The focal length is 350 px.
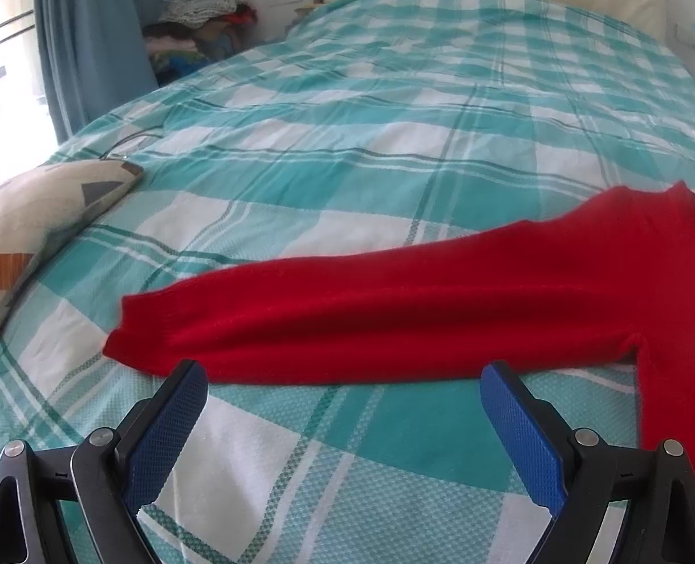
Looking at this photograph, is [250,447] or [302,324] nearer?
[250,447]

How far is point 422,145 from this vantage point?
334 millimetres

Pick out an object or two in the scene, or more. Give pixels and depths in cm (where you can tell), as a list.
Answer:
- teal checked bedspread [346,159]: 33.2 cm
- patterned pillow [21,227]
- small red sweater [545,297]: 18.6 cm

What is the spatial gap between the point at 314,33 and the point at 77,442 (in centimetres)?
144.8

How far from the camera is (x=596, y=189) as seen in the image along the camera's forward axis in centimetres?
25.7

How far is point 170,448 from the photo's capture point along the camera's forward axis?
0.083m

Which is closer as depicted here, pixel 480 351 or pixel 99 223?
pixel 480 351

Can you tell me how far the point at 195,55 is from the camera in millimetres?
1445

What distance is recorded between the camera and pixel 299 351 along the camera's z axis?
0.615ft

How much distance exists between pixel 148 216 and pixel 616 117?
0.712 m

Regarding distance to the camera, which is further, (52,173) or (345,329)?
(52,173)

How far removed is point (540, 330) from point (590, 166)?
22.7cm

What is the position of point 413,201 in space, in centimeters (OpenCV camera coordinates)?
(5.2, -6.3, 27.2)

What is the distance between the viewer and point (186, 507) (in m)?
0.129

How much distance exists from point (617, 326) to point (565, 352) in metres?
0.045

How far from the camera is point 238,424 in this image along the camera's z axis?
16.4cm

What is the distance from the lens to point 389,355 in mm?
178

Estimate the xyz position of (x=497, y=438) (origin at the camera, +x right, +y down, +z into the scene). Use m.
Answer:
(0.070, 0.074, 0.142)
